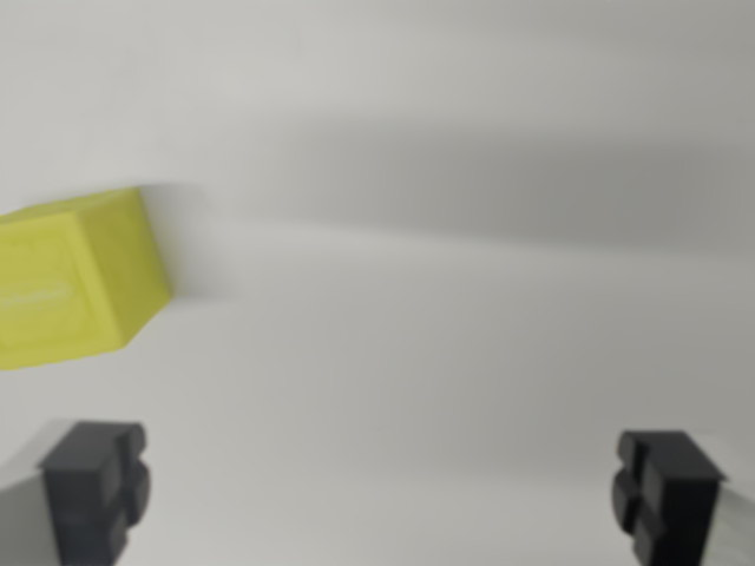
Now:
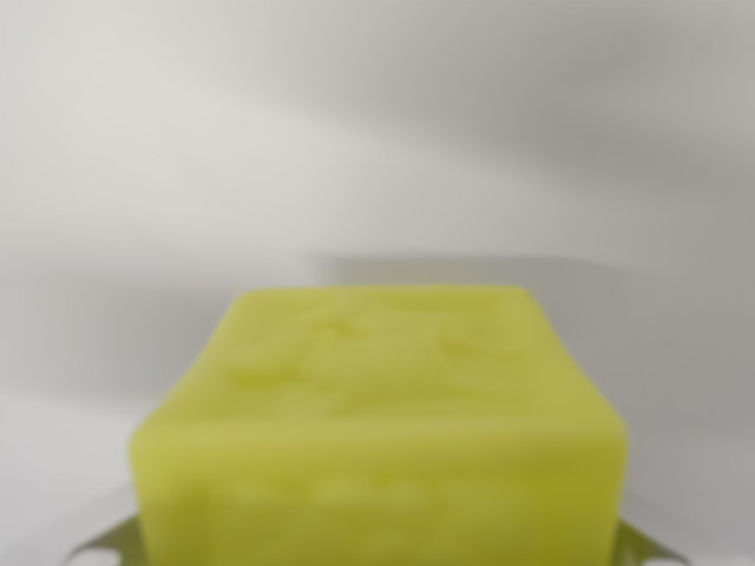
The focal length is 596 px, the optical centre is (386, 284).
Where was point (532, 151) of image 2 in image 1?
[128, 138]
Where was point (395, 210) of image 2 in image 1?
[71, 180]
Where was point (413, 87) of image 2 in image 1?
[59, 117]
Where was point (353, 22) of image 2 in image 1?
[21, 92]
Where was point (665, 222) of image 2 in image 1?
[208, 162]
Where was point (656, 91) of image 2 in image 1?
[177, 96]
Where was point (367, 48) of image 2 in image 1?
[31, 102]
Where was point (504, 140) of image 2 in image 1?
[112, 135]
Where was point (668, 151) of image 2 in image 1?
[195, 125]
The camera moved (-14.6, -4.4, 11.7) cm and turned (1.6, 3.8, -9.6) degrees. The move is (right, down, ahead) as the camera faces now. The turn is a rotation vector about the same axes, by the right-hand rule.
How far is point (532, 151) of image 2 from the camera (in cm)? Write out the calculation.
In image 1: (128, 138)
Lens distortion: small
Without the rotation = (128, 138) rotated by (-1.6, -3.8, 9.6) degrees = (110, 106)
Disparity in x = 110 - 532 = -422 px
Pixels from centre = 110 - 386 = -276 px
Depth = (focal length * move right - pixels from centre * move ahead) / disparity = (596 * (-14.6) - (-276) * 11.7) / (-422) = (-8701.6 - (-3229.2)) / (-422) = -5472.4 / (-422) = 13.0 cm
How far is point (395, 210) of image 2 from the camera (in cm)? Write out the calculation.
In image 1: (71, 180)
Lens distortion: small
Without the rotation = (71, 180) rotated by (-1.6, -3.8, 9.6) degrees = (42, 138)
Disparity in x = 42 - 395 = -353 px
Pixels from centre = 42 - 386 = -344 px
Depth = (focal length * move right - pixels from centre * move ahead) / disparity = (596 * (-14.6) - (-344) * 11.7) / (-353) = (-8701.6 - (-4024.8)) / (-353) = -4676.8 / (-353) = 13.2 cm
